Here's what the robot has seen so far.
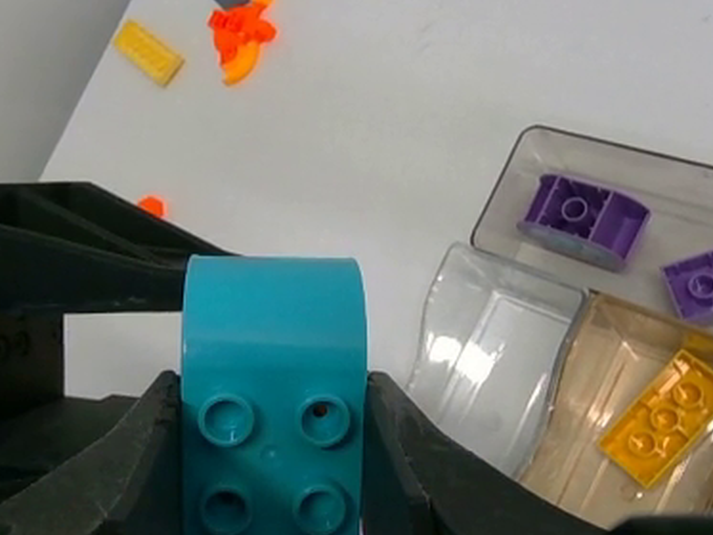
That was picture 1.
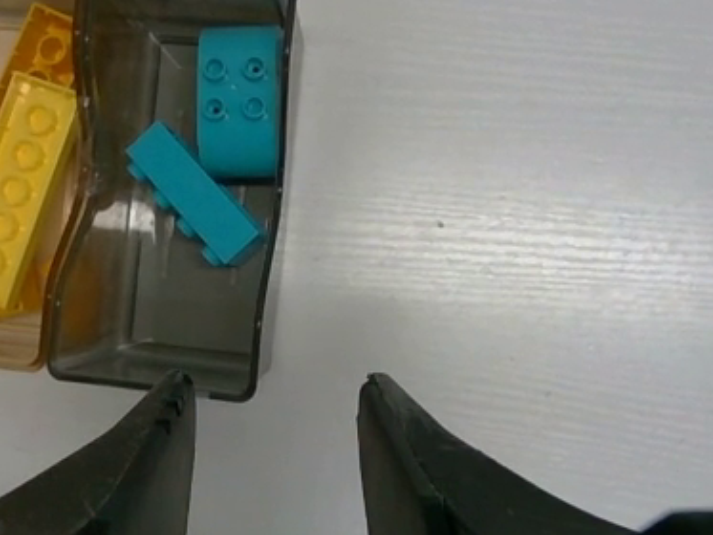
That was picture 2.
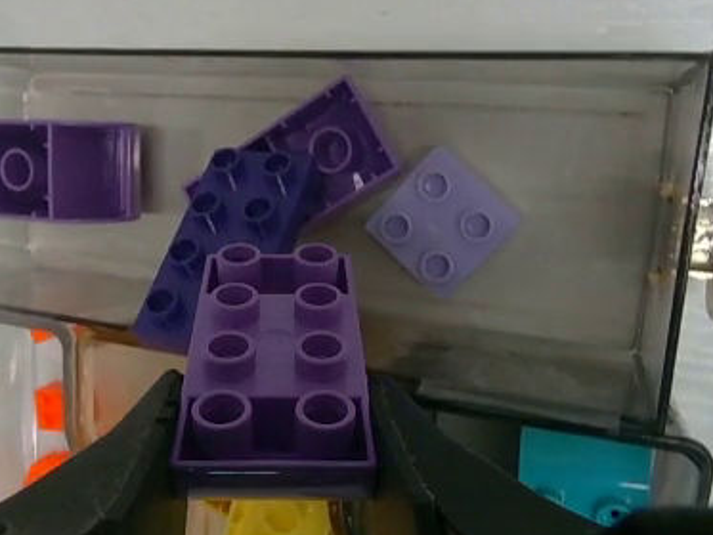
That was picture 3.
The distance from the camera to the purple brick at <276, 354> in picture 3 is 0.138 m.
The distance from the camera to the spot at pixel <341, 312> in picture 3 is 0.150 m.
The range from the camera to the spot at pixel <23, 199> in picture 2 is 0.294 m.
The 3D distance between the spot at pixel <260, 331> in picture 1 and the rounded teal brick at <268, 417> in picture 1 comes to 0.015 m.
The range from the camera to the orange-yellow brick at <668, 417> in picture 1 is 0.382 m.
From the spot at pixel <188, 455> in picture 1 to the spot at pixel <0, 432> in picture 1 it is 0.080 m.
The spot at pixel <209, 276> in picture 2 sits 0.333 m from the camera.
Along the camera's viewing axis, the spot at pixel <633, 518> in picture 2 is 0.326 m out.
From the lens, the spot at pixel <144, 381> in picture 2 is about 0.272 m away.
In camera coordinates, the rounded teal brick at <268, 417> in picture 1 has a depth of 0.127 m.
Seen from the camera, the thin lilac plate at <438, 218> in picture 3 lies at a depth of 0.215 m.
